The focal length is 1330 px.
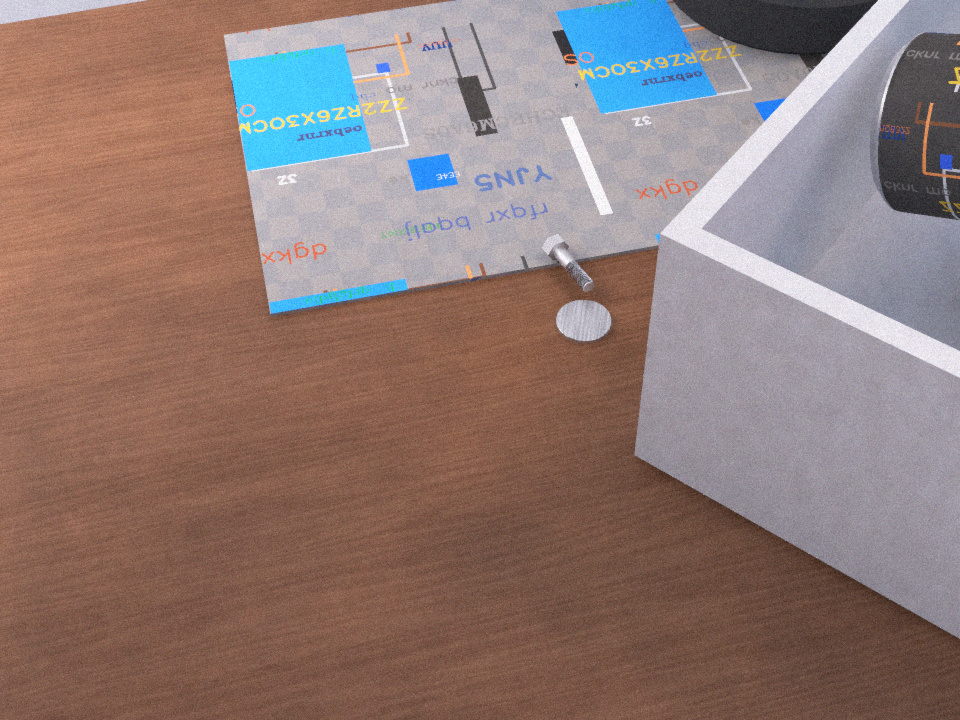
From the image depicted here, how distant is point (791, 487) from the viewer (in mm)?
468

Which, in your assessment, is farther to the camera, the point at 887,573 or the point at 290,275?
the point at 290,275

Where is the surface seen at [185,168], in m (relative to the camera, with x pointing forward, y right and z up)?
(0.633, -0.140, 0.091)

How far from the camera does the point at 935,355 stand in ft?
1.281

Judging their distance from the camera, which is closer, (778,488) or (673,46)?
(778,488)

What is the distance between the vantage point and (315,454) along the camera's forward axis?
523 mm

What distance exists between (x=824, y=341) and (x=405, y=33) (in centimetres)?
36.1

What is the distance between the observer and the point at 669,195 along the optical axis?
2.007ft

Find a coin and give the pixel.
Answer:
(583, 321)

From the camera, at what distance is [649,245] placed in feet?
1.939

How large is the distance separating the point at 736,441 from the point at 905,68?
5.68 inches

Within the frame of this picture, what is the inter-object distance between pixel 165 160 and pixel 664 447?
0.950ft

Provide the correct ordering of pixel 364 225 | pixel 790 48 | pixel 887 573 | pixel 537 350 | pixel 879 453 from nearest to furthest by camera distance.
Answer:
1. pixel 879 453
2. pixel 887 573
3. pixel 537 350
4. pixel 364 225
5. pixel 790 48

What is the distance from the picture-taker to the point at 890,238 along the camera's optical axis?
0.587m

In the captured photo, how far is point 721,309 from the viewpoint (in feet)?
1.412

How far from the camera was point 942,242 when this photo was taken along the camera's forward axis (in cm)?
58.4

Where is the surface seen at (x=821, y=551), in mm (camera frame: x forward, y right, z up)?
(481, 124, -69)

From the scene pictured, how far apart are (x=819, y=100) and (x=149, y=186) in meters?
0.317
